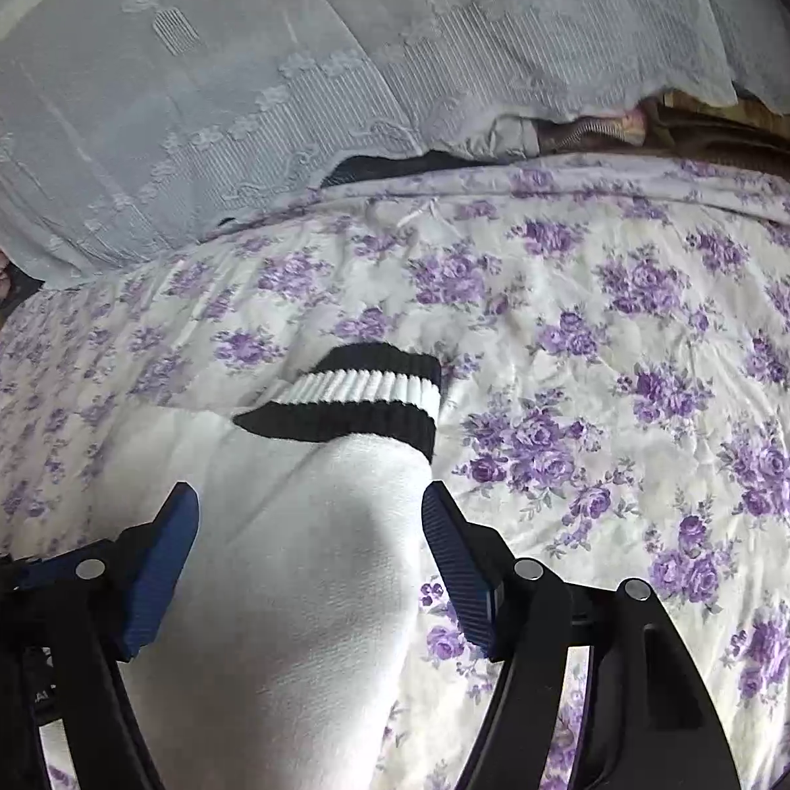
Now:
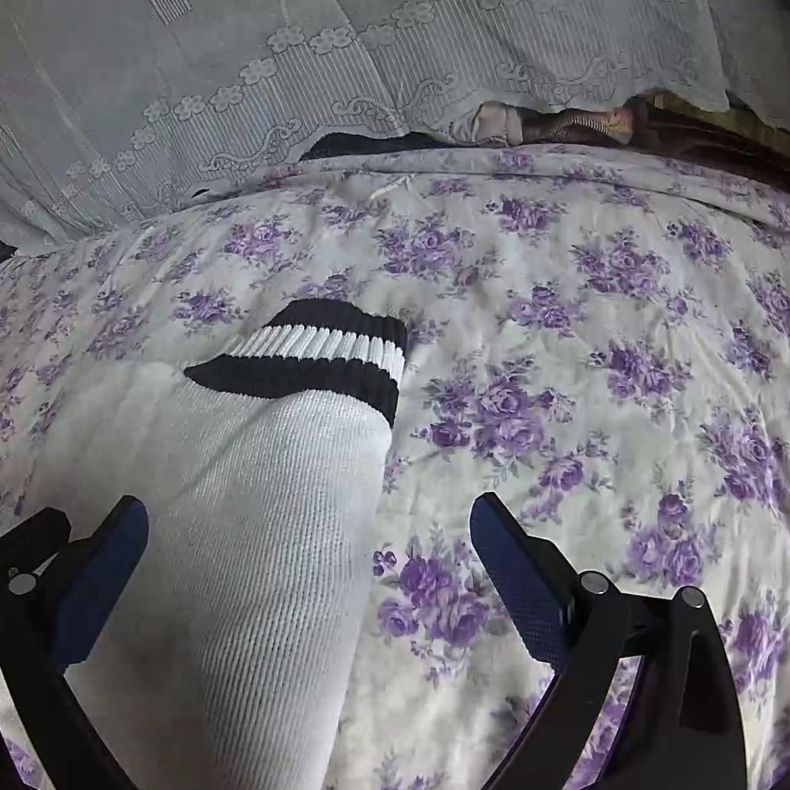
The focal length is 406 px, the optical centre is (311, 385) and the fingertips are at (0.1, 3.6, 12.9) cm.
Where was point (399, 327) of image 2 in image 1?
[434, 363]
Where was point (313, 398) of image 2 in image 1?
[359, 442]
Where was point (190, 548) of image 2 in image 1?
[250, 587]
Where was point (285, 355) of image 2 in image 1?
[329, 400]
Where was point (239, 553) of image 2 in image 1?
[294, 590]
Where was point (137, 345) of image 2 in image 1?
[182, 387]
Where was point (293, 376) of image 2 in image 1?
[338, 420]
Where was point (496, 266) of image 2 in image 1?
[525, 293]
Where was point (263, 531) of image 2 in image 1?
[316, 569]
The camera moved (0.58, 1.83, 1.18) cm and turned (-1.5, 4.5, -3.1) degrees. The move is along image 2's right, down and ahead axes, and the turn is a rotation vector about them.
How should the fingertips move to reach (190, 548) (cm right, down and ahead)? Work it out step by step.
Match in image 1: (250, 587)
Lens distortion: too large to triangulate
Depth ≈ 12.9 cm
Right of the camera ≈ -4.2 cm
Down from the camera ≈ 5.7 cm
From the fingertips = (right, down, depth) - fingertips = (-4.2, 5.7, 12.9) - (0.1, 3.6, 12.9) = (-4.3, 2.1, 0.0) cm
Is that point where the fingertips would close? no
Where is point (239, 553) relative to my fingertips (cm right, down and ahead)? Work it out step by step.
Match in image 1: (294, 590)
Lens distortion: too large to triangulate
Depth ≈ 12.3 cm
Right of the camera ≈ -2.4 cm
Down from the camera ≈ 5.5 cm
From the fingertips = (right, down, depth) - fingertips = (-2.4, 5.5, 12.3) - (0.1, 3.6, 12.9) = (-2.5, 1.9, -0.6) cm
Is that point where the fingertips would close? maybe
